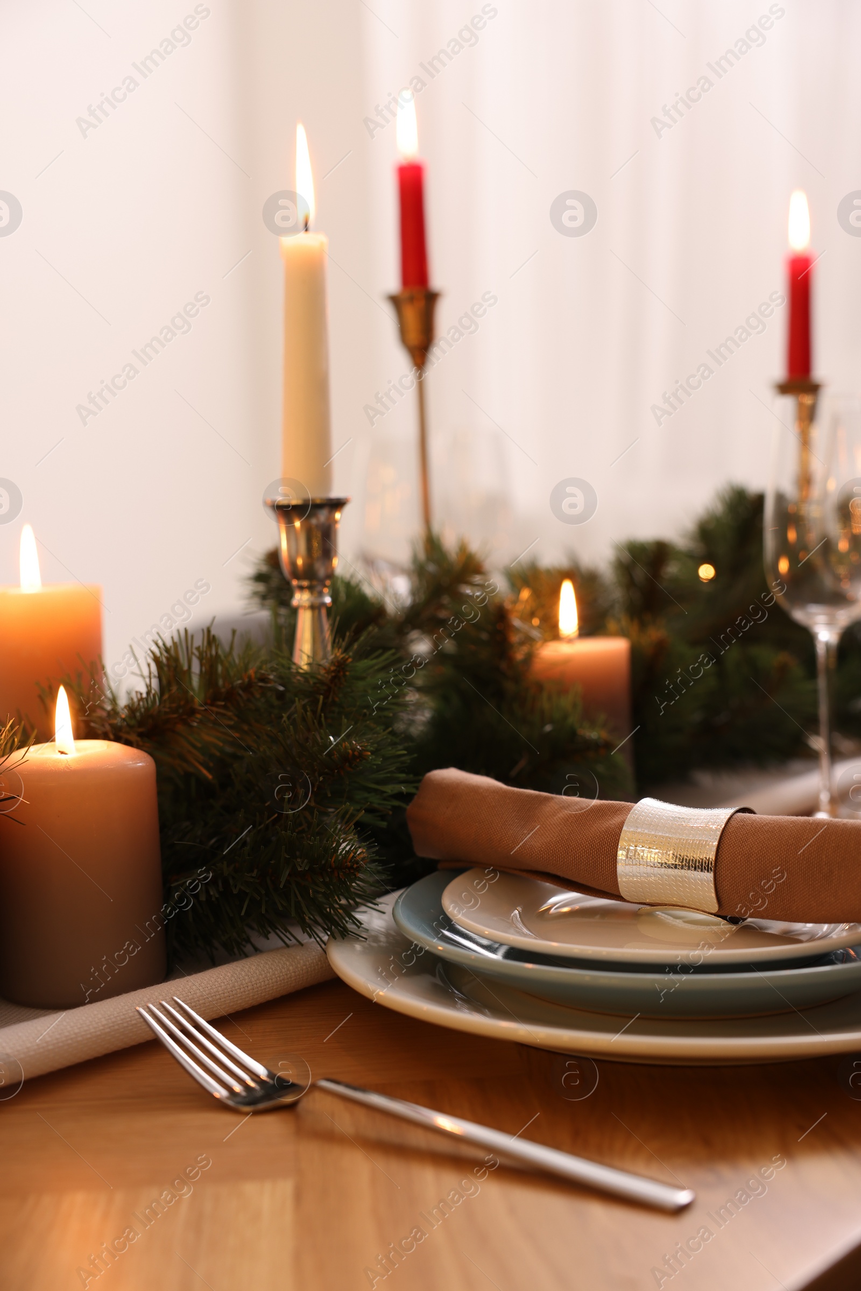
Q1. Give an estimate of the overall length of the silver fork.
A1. about 21.4 cm

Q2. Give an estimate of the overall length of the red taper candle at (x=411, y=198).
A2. about 10.6 cm

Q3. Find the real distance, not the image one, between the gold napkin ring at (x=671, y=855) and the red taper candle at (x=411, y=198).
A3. about 43.9 cm

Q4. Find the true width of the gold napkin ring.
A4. about 4.6 cm

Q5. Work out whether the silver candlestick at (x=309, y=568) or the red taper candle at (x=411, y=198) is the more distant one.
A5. the red taper candle

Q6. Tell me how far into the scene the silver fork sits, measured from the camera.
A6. about 60.8 cm

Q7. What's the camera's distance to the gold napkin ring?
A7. about 65.9 cm

